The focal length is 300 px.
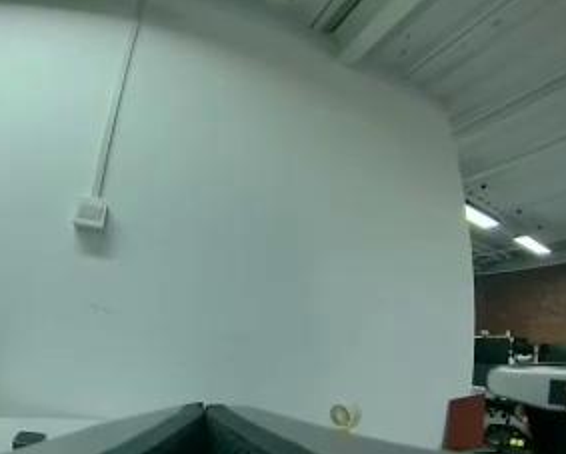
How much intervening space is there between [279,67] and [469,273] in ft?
4.722

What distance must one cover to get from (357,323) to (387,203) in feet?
1.829

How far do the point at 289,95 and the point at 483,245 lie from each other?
128.40 inches

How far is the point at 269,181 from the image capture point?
1.084m

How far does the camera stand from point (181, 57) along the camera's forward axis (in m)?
1.048

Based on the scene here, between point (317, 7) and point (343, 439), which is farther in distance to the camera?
point (317, 7)

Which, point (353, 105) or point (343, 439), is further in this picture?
point (353, 105)

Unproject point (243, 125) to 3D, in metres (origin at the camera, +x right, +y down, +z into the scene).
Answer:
(-0.137, -0.380, 1.096)

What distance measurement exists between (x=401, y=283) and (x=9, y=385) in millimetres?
1454

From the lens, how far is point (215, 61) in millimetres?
1122

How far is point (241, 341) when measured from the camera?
0.881 m

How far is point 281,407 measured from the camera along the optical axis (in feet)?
2.925

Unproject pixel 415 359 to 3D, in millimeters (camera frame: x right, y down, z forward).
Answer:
(595, 555, 1254)

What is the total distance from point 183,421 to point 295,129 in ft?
4.019

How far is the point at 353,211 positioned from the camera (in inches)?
49.44

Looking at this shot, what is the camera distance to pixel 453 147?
1883 millimetres

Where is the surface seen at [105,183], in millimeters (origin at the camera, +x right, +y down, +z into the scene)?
(-519, -141, 789)

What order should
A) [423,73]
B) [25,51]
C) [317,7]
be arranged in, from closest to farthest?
[25,51]
[317,7]
[423,73]

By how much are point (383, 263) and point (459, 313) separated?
2.015 feet

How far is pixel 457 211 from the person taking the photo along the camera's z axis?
1701 millimetres

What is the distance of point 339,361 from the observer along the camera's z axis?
1048 millimetres

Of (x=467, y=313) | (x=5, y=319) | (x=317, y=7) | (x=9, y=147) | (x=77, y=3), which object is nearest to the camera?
(x=5, y=319)
